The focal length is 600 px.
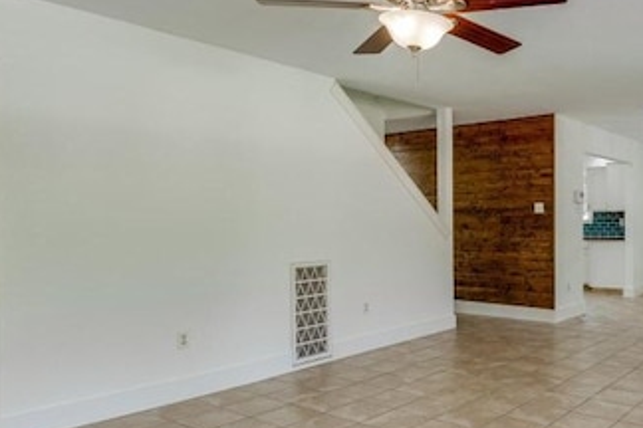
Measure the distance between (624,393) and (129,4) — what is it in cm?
395

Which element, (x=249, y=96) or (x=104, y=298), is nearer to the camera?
(x=104, y=298)

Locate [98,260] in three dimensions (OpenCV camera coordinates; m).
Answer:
(-1.30, 0.29, 3.94)

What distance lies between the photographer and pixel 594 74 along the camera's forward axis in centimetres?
463

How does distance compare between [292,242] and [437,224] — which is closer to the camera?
[292,242]

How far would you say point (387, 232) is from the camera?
5.76m

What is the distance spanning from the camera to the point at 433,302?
6251 mm

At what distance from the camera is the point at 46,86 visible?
380 cm

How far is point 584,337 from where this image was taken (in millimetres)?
5620

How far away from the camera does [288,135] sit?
494cm

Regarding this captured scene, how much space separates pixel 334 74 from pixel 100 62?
1.82 meters

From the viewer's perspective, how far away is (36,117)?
3762 mm

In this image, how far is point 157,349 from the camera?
13.7 feet

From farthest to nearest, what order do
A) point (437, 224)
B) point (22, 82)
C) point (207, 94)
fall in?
1. point (437, 224)
2. point (207, 94)
3. point (22, 82)

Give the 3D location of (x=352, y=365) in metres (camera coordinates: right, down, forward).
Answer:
(0.28, 1.27, 4.98)

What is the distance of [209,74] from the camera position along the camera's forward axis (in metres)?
4.47

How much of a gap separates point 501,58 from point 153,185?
2588 millimetres

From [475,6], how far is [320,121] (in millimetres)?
2763

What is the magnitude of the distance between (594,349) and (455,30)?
362cm

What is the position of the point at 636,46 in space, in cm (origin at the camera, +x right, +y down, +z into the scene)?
(218, -117, 385)

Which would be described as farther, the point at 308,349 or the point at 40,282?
the point at 308,349

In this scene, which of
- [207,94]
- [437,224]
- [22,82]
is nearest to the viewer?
[22,82]

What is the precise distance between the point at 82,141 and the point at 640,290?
775cm
